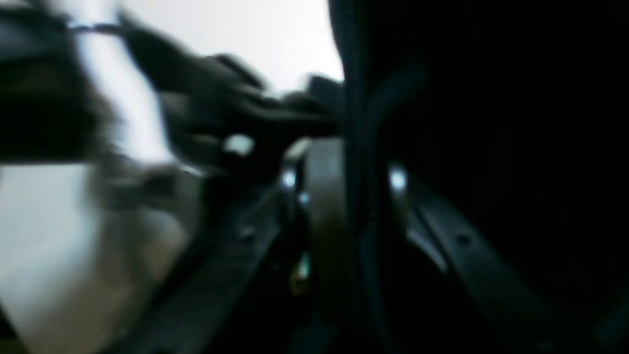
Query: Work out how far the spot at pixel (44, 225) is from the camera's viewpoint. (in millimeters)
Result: 255 millimeters
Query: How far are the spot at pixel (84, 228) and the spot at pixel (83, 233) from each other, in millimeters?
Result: 3 millimeters
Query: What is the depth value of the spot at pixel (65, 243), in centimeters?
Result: 24.8 centimeters
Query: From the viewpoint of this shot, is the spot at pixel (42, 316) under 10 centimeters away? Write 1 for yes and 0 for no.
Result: 0
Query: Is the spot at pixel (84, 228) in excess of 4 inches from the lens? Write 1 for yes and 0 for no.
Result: 1
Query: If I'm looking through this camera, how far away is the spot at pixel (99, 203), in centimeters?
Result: 25.5 centimeters
